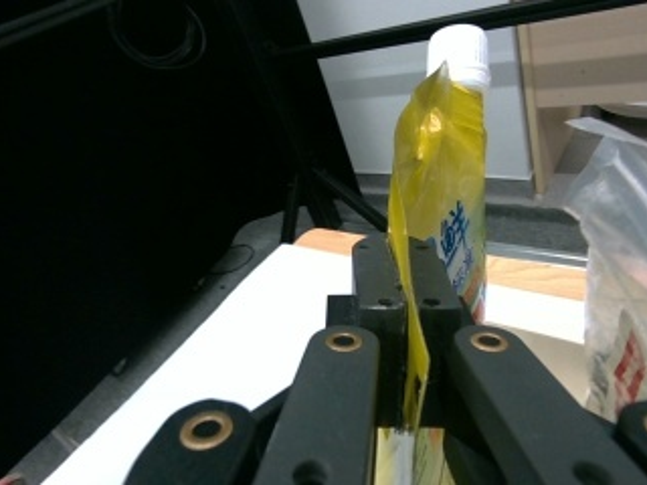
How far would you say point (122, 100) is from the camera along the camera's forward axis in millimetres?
1292

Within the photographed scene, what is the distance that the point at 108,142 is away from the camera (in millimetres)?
1295

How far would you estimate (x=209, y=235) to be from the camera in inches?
65.59

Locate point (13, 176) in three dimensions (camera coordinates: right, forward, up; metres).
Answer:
(-0.774, 1.140, 0.165)

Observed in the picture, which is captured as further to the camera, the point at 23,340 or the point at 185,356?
the point at 23,340

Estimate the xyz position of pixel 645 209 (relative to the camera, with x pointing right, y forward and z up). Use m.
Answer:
(0.112, 0.145, 0.012)

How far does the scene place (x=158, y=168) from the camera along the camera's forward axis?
4.720ft

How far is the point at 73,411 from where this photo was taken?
1495 mm

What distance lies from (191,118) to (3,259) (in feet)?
2.192

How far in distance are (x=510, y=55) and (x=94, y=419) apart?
5.535 feet

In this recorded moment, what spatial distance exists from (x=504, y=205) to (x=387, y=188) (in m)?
0.483

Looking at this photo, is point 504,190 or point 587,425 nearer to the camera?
point 587,425

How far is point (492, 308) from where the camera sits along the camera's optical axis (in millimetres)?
428

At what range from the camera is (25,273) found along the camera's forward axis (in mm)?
1217

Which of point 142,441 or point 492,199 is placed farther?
point 492,199

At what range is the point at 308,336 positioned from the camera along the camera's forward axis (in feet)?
1.627

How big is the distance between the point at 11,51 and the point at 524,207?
59.46 inches

